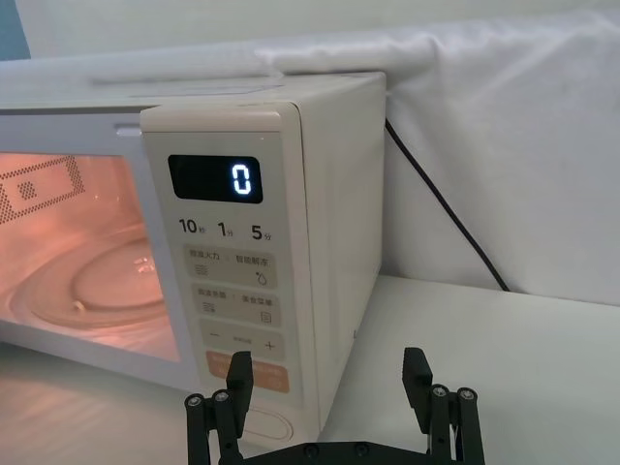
What distance separates the surface at <59, 441> from the camera? Round it. around 31 centimeters
What distance separates the surface at <387, 156> from the camera? Round it. around 46 centimeters
What distance separates the display at <214, 179> from the camera? Round it. around 19 centimeters
What distance separates the button at <276, 424> from the camera? Round it. around 26 centimeters
What distance separates the surface at <459, 91> from the camera? Round it. around 39 centimeters
